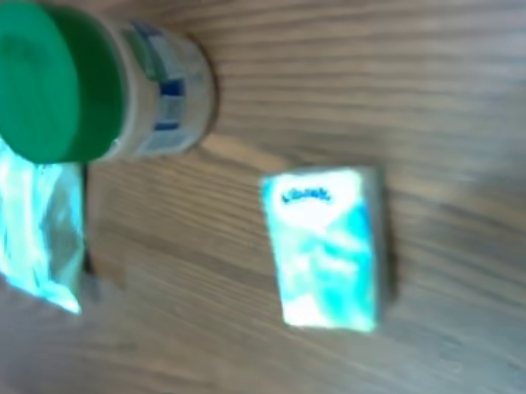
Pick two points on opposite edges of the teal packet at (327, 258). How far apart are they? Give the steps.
Actual size ≈ 7.4 cm
Edge pixels: (318, 168), (334, 328)
Size in the image = √((334 − 318)² + (328 − 168)²) = 161 px
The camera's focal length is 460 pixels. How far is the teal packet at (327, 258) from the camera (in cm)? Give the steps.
Distance = focal length × actual size / size in the image = 460 × 7.4 / 161 = 21.1 cm
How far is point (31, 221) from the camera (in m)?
0.311
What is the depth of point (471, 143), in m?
0.195
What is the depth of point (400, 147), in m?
0.209
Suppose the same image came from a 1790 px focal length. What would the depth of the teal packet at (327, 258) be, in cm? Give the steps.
Distance = focal length × actual size / size in the image = 1790 × 7.4 / 161 = 82.3 cm
